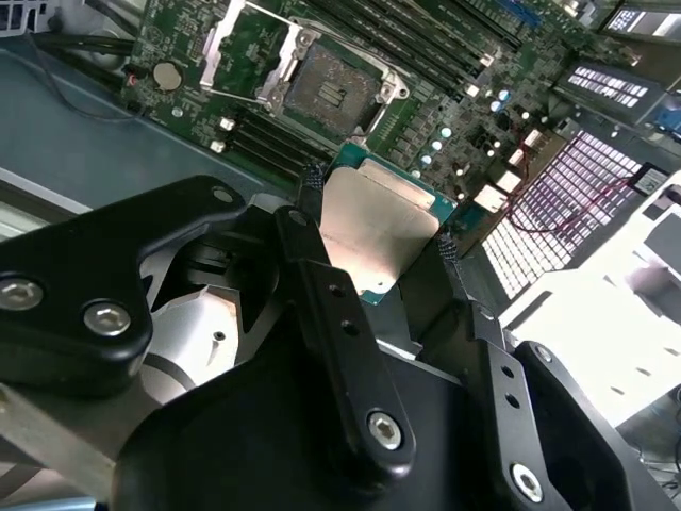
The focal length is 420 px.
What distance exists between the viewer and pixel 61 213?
0.213m

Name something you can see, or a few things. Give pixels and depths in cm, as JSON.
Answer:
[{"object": "cpu", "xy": [372, 228], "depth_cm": 15.1}]

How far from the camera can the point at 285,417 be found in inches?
2.56

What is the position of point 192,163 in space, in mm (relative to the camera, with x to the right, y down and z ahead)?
(-117, -72, 338)

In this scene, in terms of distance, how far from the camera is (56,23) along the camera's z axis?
1.029 feet

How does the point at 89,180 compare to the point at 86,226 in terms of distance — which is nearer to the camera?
the point at 86,226

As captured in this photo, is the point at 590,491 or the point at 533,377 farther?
the point at 533,377

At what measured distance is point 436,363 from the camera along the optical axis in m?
0.111

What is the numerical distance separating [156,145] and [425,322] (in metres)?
0.279

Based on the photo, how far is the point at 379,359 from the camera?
0.075 meters

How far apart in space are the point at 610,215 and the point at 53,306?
0.253m

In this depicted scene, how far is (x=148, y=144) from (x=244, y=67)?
94 mm

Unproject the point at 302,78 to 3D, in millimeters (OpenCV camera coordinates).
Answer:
(-27, -131, 315)

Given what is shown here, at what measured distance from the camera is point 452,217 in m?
0.377

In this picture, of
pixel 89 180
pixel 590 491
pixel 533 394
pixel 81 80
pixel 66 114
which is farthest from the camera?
pixel 81 80

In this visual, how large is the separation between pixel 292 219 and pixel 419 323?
0.056m

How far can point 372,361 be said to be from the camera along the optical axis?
0.073 m

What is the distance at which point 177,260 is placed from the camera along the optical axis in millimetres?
99
